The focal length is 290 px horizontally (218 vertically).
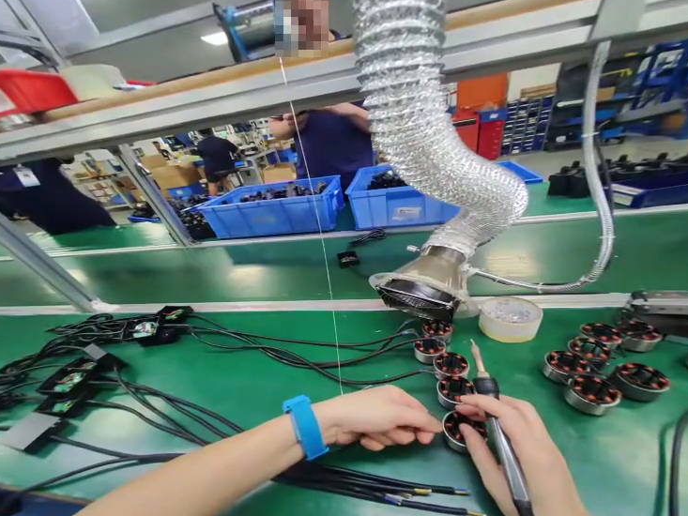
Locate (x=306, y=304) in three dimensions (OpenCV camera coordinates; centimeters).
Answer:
(-7.8, 12.8, 59.5)

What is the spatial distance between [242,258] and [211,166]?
10.707ft

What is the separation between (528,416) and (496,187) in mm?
343

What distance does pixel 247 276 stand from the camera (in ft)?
4.108

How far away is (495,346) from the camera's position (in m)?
0.476

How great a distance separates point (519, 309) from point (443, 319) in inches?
5.17

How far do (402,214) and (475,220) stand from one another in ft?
1.433

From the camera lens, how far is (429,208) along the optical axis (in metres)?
0.897

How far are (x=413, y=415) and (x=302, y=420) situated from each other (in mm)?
115

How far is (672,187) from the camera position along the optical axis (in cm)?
80.7

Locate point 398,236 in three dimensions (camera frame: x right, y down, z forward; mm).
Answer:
(165, -84, 909)

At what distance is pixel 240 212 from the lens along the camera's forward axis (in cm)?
105.3

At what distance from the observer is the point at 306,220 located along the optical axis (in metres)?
0.987

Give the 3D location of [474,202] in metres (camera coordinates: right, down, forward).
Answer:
(0.180, -0.101, 0.417)

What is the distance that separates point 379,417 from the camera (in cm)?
29.0

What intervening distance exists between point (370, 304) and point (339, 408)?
0.291m

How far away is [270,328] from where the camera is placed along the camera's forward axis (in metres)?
0.567

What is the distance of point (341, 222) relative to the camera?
1.179 m
